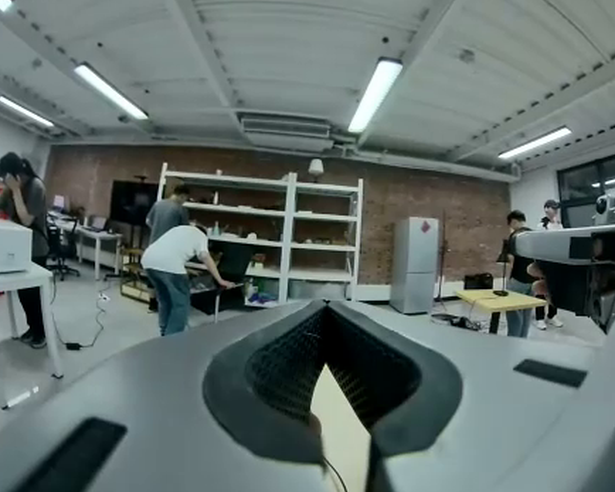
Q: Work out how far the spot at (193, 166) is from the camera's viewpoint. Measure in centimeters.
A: Approx. 322.8 cm
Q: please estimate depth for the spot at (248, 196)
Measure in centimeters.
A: Approx. 331.3 cm
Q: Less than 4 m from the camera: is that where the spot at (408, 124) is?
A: Yes
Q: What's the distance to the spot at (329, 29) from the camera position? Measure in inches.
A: Approx. 44.7 in
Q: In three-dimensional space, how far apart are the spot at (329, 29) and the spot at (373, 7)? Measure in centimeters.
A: Approx. 40.1 cm
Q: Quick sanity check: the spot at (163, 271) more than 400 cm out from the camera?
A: No
